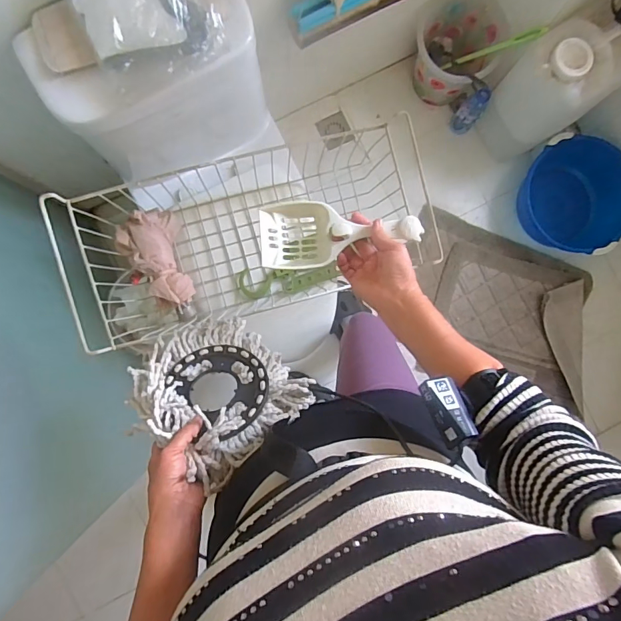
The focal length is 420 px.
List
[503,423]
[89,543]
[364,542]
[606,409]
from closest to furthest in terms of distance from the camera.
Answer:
[364,542]
[503,423]
[606,409]
[89,543]

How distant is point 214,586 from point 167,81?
2.290ft

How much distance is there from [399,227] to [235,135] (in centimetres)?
53.8

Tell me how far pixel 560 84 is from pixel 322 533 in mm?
1167

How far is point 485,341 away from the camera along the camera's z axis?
138.2 cm

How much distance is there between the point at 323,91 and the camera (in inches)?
53.18

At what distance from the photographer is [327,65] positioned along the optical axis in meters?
1.287

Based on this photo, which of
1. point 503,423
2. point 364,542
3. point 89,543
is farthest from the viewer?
point 89,543

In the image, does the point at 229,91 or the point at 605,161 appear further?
the point at 605,161

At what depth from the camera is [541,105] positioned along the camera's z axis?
111.9cm

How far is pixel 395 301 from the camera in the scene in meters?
0.527

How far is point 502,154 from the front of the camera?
133.8 cm

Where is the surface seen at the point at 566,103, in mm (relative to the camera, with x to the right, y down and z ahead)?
(663, -532, 1076)

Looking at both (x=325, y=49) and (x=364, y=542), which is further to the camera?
(x=325, y=49)

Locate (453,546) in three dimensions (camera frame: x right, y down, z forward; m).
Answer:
(0.080, 0.132, 0.228)

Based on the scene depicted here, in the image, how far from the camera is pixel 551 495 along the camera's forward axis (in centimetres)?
26.8

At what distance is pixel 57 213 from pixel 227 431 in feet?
1.554

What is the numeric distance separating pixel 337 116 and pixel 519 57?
0.553 meters

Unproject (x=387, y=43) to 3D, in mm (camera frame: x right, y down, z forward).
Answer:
(239, -822, 1314)

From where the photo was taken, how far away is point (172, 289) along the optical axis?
34.32 inches

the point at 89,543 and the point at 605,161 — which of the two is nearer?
the point at 605,161

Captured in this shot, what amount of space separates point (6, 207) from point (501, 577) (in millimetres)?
1053

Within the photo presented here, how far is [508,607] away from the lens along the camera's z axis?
0.185m
